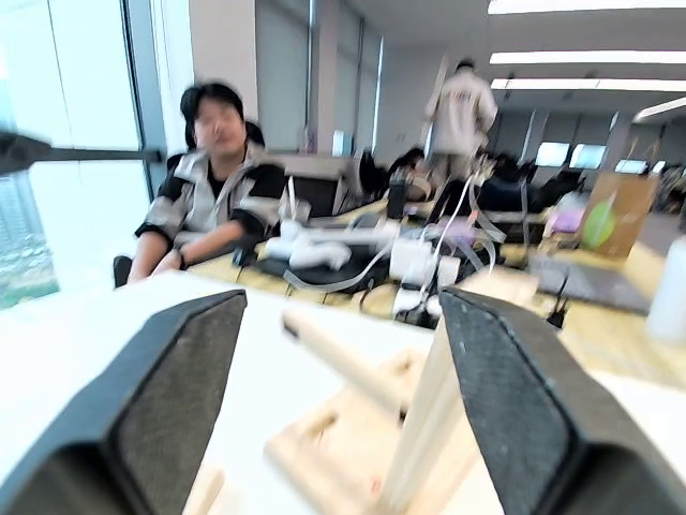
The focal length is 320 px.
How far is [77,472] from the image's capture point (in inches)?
1.90

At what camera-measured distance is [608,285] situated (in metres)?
0.769

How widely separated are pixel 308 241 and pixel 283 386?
423 mm

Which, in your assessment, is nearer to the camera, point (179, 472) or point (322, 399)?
point (179, 472)

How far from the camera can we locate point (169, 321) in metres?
0.071

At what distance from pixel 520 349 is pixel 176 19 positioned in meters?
1.912

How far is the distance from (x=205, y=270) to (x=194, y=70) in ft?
3.976

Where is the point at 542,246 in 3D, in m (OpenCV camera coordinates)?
(0.714, -0.114, 1.159)

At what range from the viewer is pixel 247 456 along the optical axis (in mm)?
296

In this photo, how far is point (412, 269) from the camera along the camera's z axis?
658 mm

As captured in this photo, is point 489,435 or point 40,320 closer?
point 489,435

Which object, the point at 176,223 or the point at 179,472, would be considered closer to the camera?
the point at 179,472

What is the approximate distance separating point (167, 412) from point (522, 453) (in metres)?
0.068

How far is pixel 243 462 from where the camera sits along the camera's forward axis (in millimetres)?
290

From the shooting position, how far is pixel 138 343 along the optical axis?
6.5 centimetres

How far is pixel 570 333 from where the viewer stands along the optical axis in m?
0.570

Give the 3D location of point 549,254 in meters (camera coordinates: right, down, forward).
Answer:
(0.679, -0.077, 1.067)
